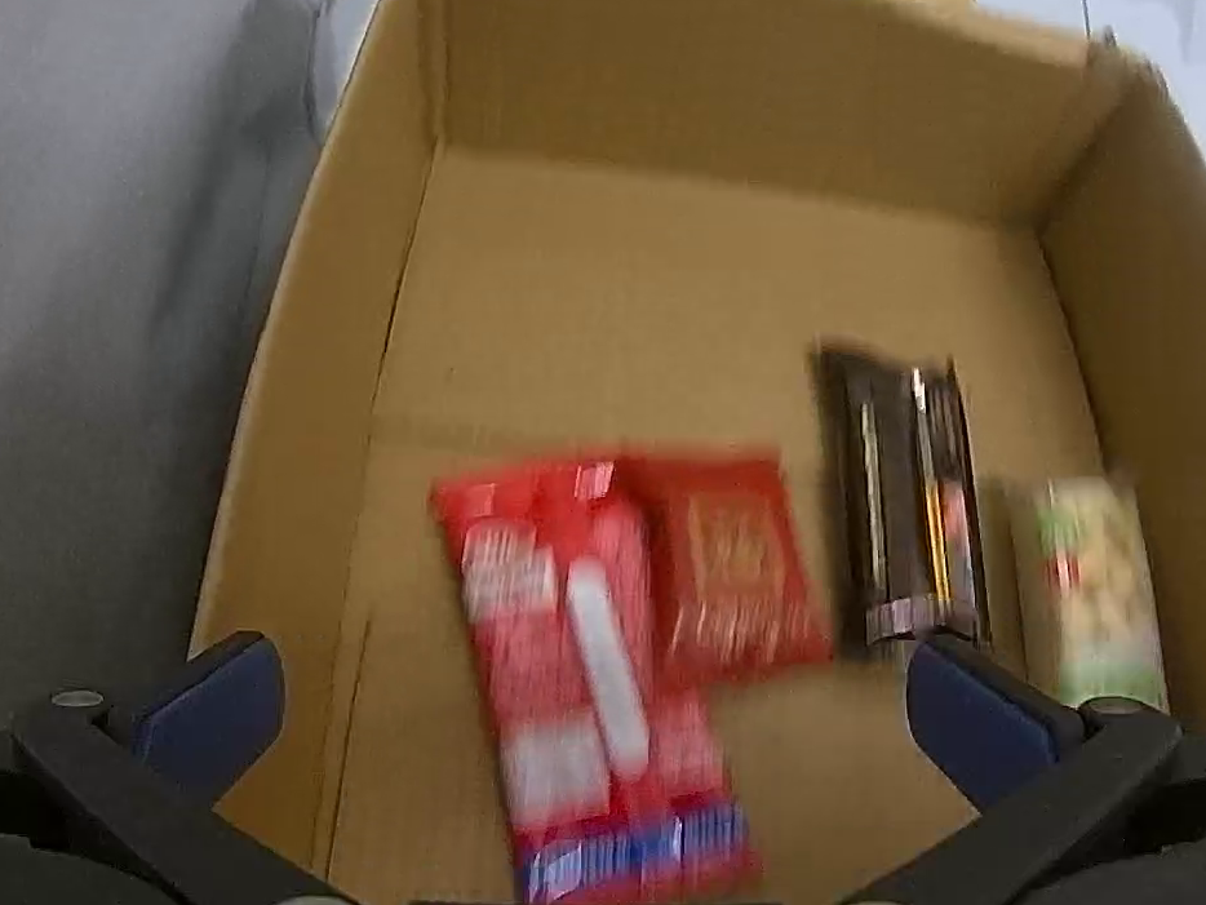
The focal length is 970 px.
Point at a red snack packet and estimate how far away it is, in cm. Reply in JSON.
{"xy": [737, 610], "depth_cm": 27.9}
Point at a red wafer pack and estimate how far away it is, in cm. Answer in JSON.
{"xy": [623, 808], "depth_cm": 24.5}
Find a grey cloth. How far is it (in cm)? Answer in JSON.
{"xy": [92, 50], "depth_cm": 24.5}
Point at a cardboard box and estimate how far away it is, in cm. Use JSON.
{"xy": [601, 190], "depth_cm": 37.7}
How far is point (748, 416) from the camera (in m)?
0.329
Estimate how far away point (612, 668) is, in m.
0.266
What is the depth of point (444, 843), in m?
0.242
